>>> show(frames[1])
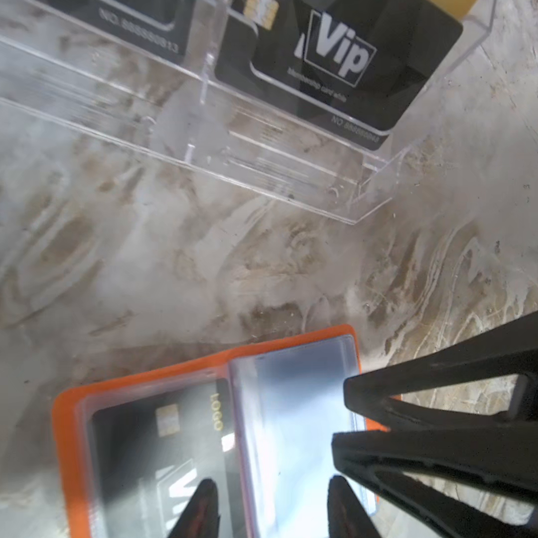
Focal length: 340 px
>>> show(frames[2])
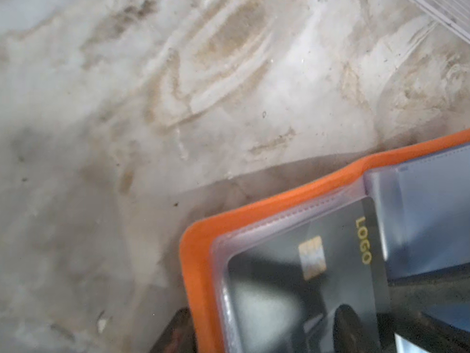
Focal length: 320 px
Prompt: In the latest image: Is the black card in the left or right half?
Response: Right

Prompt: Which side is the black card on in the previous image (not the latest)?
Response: Left

